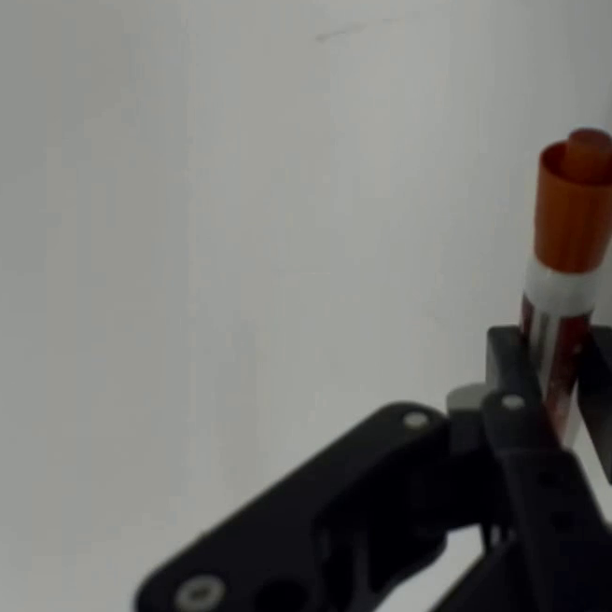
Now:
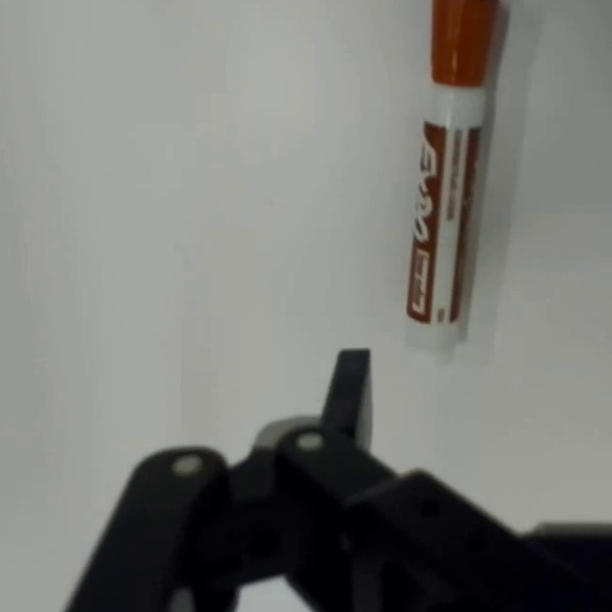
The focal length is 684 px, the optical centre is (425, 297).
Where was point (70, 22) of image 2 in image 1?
[249, 126]
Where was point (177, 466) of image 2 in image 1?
on the gripper
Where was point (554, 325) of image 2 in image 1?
out of view
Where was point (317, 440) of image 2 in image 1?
on the gripper
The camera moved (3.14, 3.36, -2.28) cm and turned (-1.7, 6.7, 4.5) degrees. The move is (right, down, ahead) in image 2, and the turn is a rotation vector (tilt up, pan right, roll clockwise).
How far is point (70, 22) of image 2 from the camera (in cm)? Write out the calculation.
In image 1: (249, 126)
Lens distortion: small
With the camera's turn undone = (249, 126) rotated by (1.7, -6.7, -4.5) degrees = (144, 115)
Disparity in y = 115 − 22 = 93 px
Pixels from centre = 115 − 297 = -182 px
Depth = (focal length × move down − pixels from centre × move ahead) / disparity = (684 × 3.36 − (-182) × (-2.28)) / 93 = (2298.24 − 414.96) / 93 = 1883.28 / 93 = 20.3 cm
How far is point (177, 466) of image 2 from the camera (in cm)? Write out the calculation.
In image 1: it moves with the camera, so can't triangulate
Depth ≈ 10.6 cm
